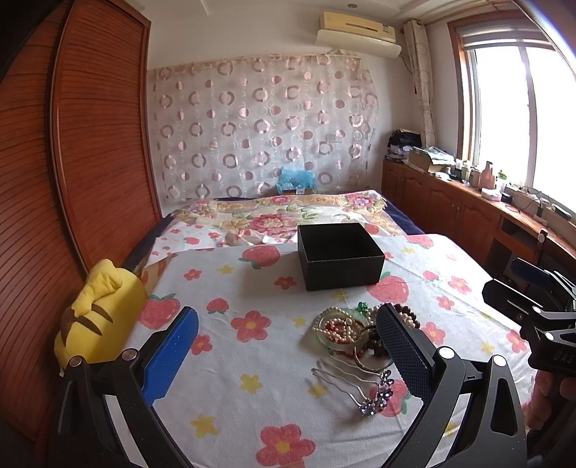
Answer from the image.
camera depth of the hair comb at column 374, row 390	19.2 centimeters.
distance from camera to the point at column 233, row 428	16.0 centimeters.
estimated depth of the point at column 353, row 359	23.2 centimeters.
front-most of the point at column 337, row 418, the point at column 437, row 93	The point at column 337, row 418.
